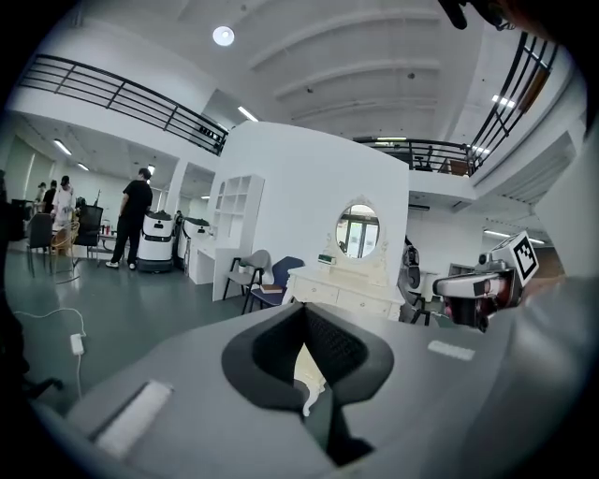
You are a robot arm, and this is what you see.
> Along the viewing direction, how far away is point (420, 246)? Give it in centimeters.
About 287.8 cm
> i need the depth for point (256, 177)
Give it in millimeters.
About 1959 mm
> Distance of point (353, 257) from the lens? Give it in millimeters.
About 1373 mm
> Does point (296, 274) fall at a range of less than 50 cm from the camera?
No
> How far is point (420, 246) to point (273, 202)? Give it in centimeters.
About 350.5 cm
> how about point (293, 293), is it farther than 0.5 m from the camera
Yes
